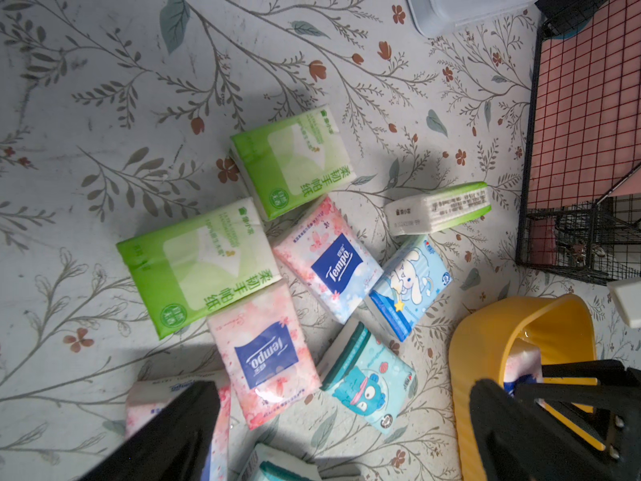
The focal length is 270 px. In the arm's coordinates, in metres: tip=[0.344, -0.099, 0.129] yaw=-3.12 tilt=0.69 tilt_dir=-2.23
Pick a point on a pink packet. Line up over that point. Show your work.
Pink packet: at (255, 330)
Going straight down, the gripper lands at: (277, 333)
Offset right in the picture ~ -0.014 m
Offset up in the picture ~ 0.003 m
Picture right, in the arm's axes = (cos(yaw), sin(yaw)) = (cos(-3.12), sin(-3.12)) = (-1.000, -0.022)
Picture up, in the arm's axes = (-sin(yaw), cos(yaw)) = (0.022, -1.000)
Move = offset right * picture right + offset up * picture up = -0.014 * (-1.000, -0.022) + 0.003 * (0.022, -1.000) = (0.014, -0.003) m
Target = tip + move = (0.344, -0.099) + (0.014, -0.003) = (0.358, -0.102) m
Length of the move = sqrt(0.014**2 + (-0.003)**2) = 0.014 m
Already lined up (within 0.02 m)? 0.014 < 0.02, so yes
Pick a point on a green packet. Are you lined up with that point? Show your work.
Green packet: at (204, 261)
Going straight down, the gripper lands at: (277, 333)
Offset right in the picture ~ -0.042 m
Offset up in the picture ~ 0.043 m
Picture right, in the arm's axes = (cos(yaw), sin(yaw)) = (cos(-3.12), sin(-3.12)) = (-1.000, -0.022)
Picture up, in the arm's axes = (-sin(yaw), cos(yaw)) = (0.022, -1.000)
Move = offset right * picture right + offset up * picture up = -0.042 * (-1.000, -0.022) + 0.043 * (0.022, -1.000) = (0.043, -0.042) m
Target = tip + move = (0.344, -0.099) + (0.043, -0.042) = (0.387, -0.141) m
Length of the move = sqrt(0.043**2 + (-0.042)**2) = 0.060 m
Lined up (within 0.02 m)? 0.060 >= 0.02, so no
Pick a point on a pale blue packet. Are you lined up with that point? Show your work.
Pale blue packet: at (365, 375)
Going straight down, the gripper lands at: (277, 333)
Offset right in the picture ~ 0.067 m
Offset up in the picture ~ -0.037 m
Picture right, in the arm's axes = (cos(yaw), sin(yaw)) = (cos(-3.12), sin(-3.12)) = (-1.000, -0.022)
Picture up, in the arm's axes = (-sin(yaw), cos(yaw)) = (0.022, -1.000)
Move = offset right * picture right + offset up * picture up = 0.067 * (-1.000, -0.022) + (-0.037) * (0.022, -1.000) = (-0.068, 0.036) m
Target = tip + move = (0.344, -0.099) + (-0.068, 0.036) = (0.276, -0.063) m
Length of the move = sqrt((-0.068)**2 + 0.036**2) = 0.077 m
Lined up (within 0.02 m)? 0.077 >= 0.02, so no
